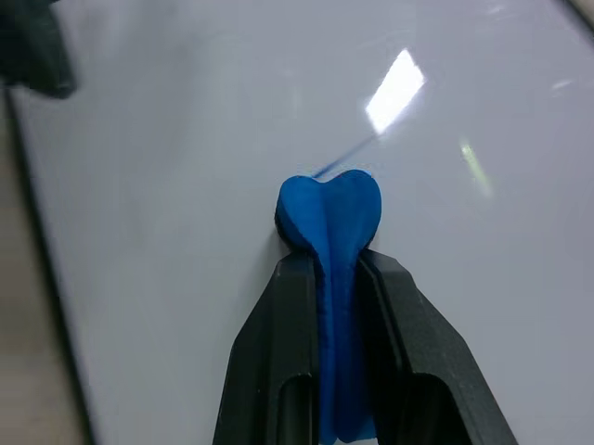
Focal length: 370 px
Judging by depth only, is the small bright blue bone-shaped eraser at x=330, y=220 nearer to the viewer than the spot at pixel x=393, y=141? yep
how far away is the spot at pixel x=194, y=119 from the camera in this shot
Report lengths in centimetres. 13.7
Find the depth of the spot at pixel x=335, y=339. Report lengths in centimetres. 8.4
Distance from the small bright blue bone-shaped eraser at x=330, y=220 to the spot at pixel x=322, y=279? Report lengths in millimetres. 19
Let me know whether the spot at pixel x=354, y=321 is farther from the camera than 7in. nope
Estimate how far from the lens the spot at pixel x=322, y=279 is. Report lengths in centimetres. 9.0
